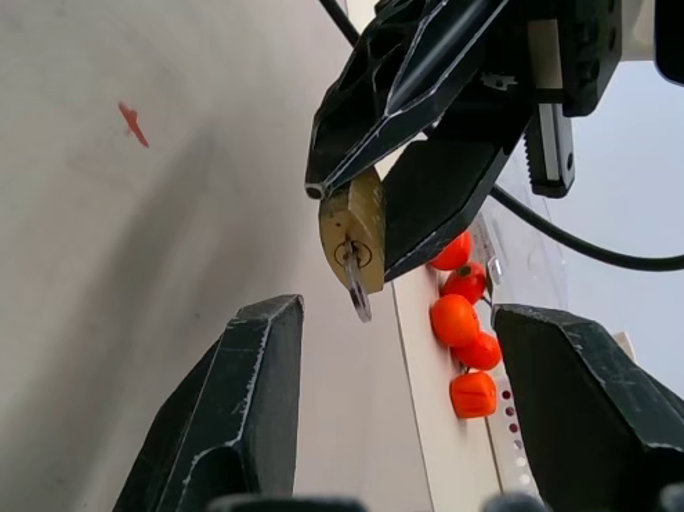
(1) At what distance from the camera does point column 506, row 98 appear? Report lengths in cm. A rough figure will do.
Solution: Roughly 15 cm.
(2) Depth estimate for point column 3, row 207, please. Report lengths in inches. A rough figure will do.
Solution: Close to 5 in.
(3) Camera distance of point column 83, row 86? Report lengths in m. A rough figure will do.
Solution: 0.17 m.
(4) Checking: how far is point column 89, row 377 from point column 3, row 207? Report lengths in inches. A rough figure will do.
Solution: About 2 in.
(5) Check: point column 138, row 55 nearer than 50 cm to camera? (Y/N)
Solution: Y
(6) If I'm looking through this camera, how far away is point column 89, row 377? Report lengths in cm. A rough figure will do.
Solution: Close to 14 cm.
